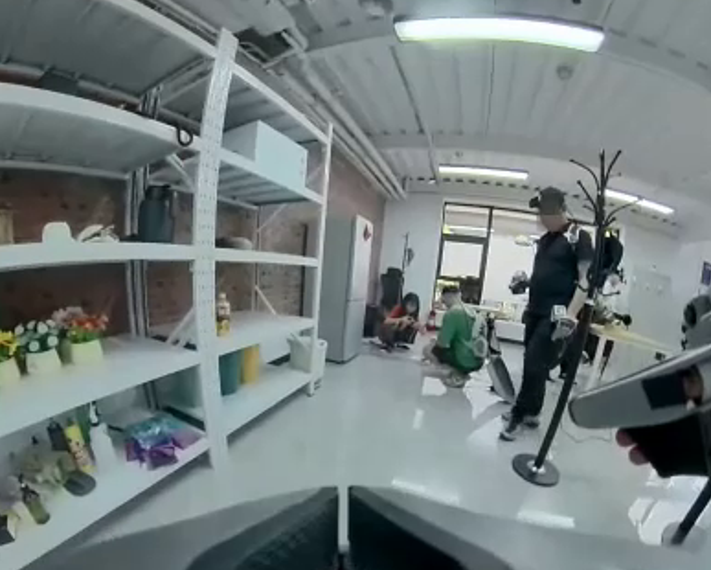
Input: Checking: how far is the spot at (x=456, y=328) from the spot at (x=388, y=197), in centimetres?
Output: Approximately 380.7 cm.
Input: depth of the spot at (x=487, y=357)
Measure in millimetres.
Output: Approximately 2218 mm.
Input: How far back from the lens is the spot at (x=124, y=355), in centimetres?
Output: Approximately 85.5 cm.
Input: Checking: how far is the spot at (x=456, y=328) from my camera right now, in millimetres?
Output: Approximately 2282 mm.
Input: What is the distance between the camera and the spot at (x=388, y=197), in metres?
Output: Approximately 5.494 m.
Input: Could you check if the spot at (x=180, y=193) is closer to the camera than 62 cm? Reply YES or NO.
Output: NO.
